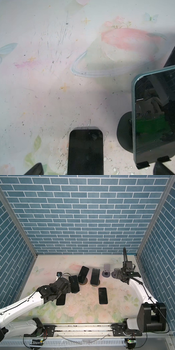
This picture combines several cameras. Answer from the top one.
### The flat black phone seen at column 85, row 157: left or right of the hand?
Left

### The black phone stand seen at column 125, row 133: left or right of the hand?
Right

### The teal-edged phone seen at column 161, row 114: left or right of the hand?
Right

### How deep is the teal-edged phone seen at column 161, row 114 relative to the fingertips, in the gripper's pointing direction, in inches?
2.4 inches

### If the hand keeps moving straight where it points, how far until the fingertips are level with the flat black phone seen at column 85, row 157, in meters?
0.094 meters

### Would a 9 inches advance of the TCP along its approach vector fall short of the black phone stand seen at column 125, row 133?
No

